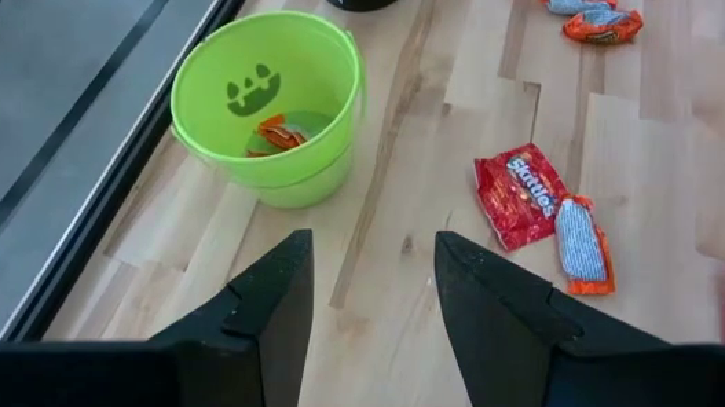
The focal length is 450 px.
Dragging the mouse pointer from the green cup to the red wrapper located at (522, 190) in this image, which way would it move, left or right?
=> right
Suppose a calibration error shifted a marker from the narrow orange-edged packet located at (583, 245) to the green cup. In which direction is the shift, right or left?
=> left
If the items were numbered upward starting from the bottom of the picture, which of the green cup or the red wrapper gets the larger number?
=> the green cup
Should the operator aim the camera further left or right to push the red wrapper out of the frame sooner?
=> left
